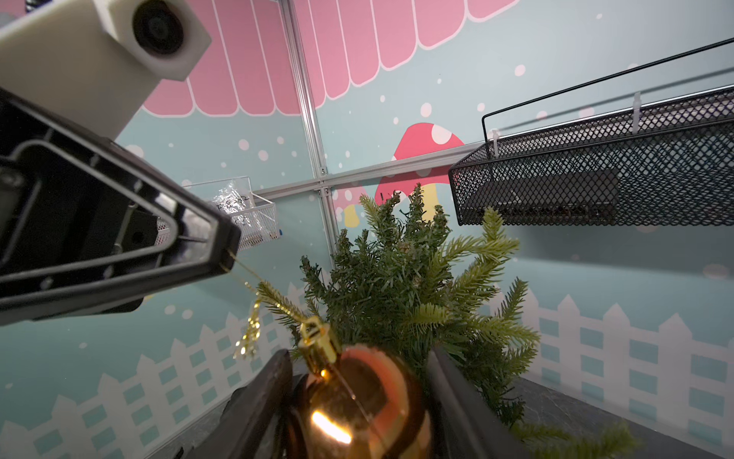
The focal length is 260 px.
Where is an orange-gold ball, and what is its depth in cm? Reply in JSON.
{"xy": [358, 415], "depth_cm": 7.8}
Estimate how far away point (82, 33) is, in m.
0.101
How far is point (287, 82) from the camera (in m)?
0.779
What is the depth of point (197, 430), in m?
0.537
